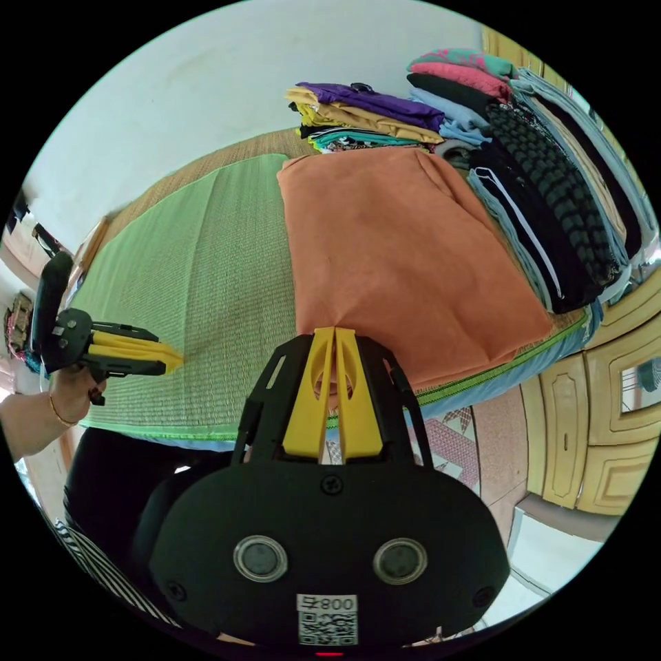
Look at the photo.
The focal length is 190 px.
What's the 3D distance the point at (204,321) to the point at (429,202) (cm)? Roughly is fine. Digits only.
53
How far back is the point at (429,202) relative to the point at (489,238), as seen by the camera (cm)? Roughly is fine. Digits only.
5
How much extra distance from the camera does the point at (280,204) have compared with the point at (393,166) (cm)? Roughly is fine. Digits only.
10
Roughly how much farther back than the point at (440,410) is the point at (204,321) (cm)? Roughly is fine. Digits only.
5
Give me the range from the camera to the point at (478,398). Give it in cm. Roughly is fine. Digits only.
33
